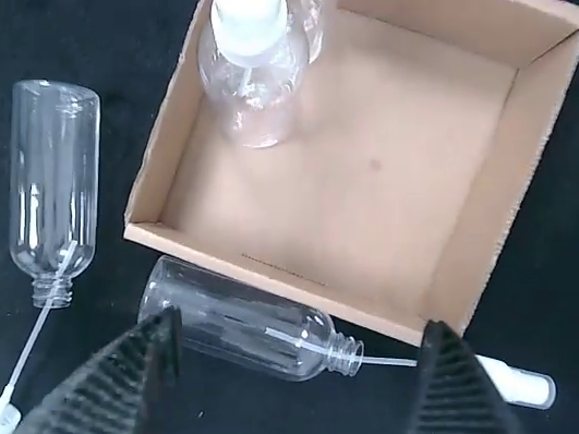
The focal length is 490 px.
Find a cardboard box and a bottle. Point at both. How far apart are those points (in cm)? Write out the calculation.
Cardboard box: at (373, 218), depth ≈ 26.6 cm
Bottle: at (53, 188), depth ≈ 25.2 cm
Gap in the image plane ≈ 16.7 cm
Depth gap = 26.6 - 25.2 = 1.4 cm
Distance = √(gap in the image plane² + depth gap²) = √(16.7² + 1.4²) = 16.8 cm
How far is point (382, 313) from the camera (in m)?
0.234
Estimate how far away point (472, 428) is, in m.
0.087
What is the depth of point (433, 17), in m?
0.241
